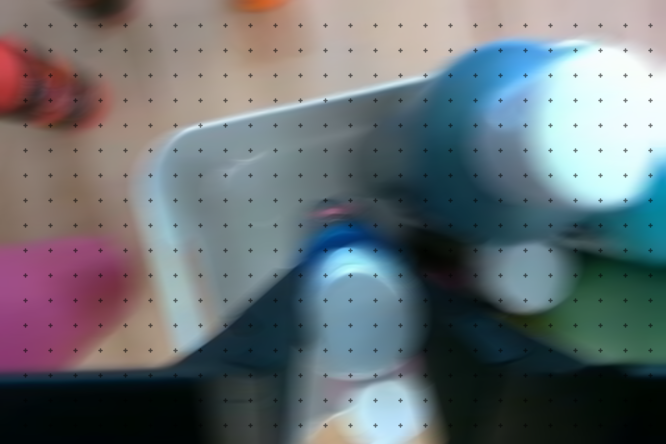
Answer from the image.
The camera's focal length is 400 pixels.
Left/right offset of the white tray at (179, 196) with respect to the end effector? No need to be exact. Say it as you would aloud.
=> left by seventy-three millimetres
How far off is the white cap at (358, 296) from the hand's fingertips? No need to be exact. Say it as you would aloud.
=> twenty-one millimetres
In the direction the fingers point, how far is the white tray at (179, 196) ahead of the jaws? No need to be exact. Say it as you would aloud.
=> sixty-seven millimetres
